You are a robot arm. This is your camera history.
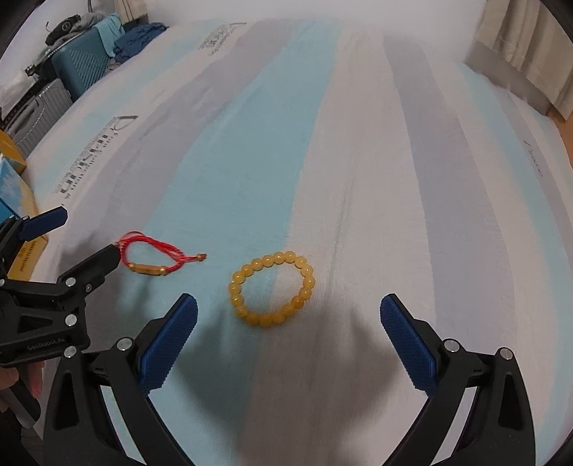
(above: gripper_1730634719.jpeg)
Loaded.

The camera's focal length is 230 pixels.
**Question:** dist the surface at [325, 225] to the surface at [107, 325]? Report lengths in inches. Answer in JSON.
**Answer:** {"estimate_in": 9.2}

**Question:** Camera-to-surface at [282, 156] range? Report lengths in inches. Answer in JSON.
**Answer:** {"estimate_in": 10.1}

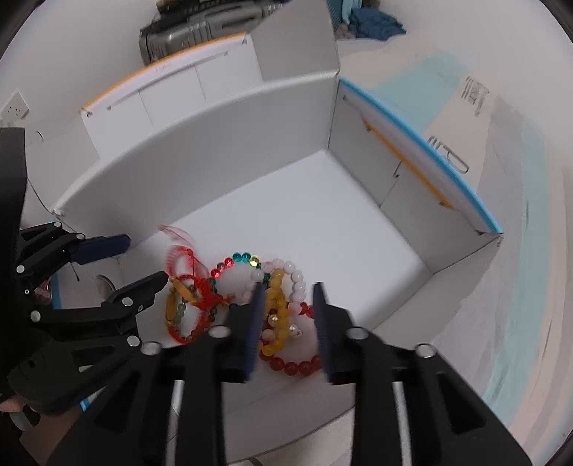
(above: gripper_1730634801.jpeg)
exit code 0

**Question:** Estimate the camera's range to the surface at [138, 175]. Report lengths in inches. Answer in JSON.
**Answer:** {"estimate_in": 7.1}

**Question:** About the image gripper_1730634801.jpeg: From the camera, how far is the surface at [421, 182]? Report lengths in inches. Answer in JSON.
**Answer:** {"estimate_in": 7.3}

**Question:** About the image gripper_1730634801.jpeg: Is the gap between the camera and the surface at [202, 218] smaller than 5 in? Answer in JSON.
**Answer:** {"estimate": false}

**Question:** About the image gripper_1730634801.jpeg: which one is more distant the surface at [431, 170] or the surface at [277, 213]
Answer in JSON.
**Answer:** {"estimate": "surface at [277, 213]"}

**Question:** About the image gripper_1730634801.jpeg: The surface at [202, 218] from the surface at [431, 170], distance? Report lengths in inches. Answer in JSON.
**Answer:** {"estimate_in": 9.8}

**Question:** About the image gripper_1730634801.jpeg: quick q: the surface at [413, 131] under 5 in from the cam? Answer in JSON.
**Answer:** {"estimate": false}

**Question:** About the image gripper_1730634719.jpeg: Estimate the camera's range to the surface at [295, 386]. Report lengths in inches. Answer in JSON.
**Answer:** {"estimate_in": 5.5}

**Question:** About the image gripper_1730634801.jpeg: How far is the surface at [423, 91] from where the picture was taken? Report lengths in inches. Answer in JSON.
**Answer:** {"estimate_in": 17.3}

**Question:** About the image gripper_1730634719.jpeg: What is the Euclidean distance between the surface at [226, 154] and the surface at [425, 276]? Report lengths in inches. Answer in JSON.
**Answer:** {"estimate_in": 10.1}

